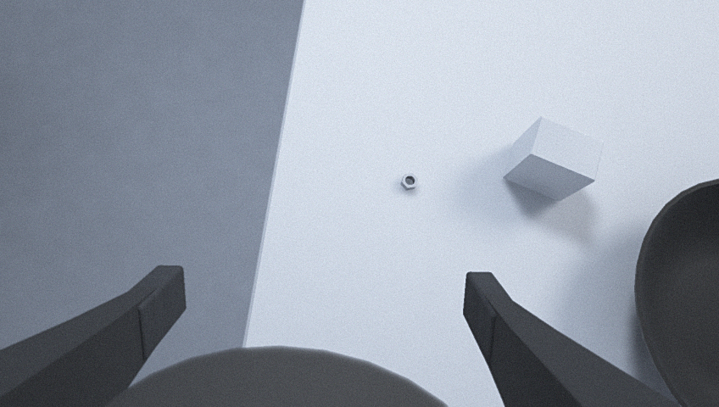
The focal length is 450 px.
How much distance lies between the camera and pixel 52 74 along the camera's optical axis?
3.913 ft

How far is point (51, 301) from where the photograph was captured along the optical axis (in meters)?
1.029

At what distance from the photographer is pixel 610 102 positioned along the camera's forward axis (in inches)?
13.13

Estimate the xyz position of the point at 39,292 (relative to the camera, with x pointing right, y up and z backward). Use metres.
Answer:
(-0.733, -0.203, -1.032)

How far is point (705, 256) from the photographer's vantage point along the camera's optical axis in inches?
11.81

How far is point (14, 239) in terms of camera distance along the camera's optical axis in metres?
1.060

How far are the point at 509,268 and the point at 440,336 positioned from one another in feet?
0.207

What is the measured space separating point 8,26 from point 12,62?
4.49 inches

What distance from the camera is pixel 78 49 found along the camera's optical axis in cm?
122.2

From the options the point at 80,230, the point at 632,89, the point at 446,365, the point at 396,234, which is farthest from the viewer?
the point at 80,230

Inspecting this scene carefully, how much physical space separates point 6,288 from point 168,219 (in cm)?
37.7

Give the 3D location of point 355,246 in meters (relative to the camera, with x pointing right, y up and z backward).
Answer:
(-0.002, -0.027, -0.280)

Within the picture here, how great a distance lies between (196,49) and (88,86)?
29.5 cm

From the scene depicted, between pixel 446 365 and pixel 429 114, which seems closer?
pixel 446 365

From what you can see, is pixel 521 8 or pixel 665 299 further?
pixel 521 8

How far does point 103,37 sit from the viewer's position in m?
1.240

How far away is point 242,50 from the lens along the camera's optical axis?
1276 millimetres
